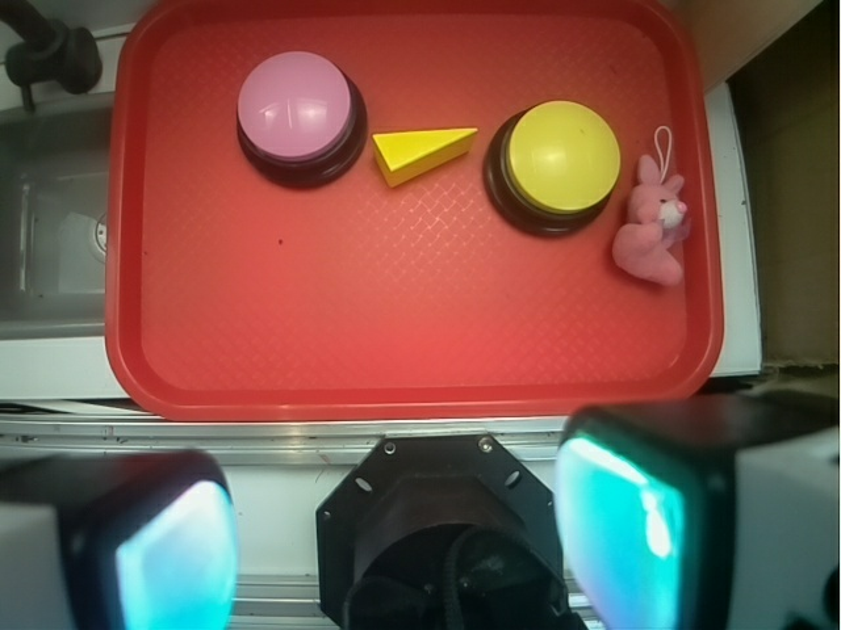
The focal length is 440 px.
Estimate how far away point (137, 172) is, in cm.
28.3
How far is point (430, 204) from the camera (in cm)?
29.3
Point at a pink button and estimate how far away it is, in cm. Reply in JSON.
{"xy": [298, 116], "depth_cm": 26.0}
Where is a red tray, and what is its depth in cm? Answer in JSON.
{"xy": [394, 400], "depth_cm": 28.0}
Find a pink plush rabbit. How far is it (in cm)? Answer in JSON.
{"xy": [651, 223], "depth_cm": 27.3}
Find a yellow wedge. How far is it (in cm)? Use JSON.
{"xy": [421, 152], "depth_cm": 26.6}
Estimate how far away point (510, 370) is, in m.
0.290
